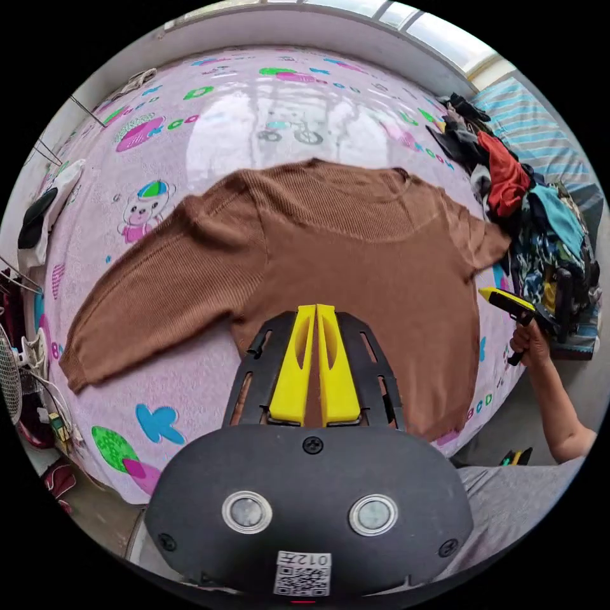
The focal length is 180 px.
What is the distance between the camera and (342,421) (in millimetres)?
61

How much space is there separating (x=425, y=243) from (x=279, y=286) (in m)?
0.26

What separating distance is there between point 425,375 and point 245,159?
463 mm

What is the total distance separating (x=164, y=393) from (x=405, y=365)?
36.1 cm

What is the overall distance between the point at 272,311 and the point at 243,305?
1.42 inches

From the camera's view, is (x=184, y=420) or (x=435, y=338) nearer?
(x=184, y=420)

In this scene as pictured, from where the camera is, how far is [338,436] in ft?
0.16

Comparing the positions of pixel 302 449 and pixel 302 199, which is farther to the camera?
pixel 302 199

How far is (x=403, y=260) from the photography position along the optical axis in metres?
0.25

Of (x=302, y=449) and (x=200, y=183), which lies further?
(x=200, y=183)

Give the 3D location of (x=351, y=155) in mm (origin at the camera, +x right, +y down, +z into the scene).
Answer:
(88, -296, 260)

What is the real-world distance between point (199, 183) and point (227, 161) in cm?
6.1

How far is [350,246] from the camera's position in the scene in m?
0.23

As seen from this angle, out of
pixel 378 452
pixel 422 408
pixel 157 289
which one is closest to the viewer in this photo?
pixel 378 452

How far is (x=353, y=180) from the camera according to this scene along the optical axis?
0.818 ft

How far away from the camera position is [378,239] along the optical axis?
0.24m

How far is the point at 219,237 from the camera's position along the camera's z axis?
19.7 centimetres

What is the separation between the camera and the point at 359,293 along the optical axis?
9.07 inches

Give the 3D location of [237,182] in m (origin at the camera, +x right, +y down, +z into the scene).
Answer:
(-0.095, -0.176, 0.200)

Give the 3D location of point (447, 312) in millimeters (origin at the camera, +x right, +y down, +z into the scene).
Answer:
(254, 5, 262)

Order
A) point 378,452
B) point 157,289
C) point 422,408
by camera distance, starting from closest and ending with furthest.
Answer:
1. point 378,452
2. point 157,289
3. point 422,408

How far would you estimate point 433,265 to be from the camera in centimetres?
26.2
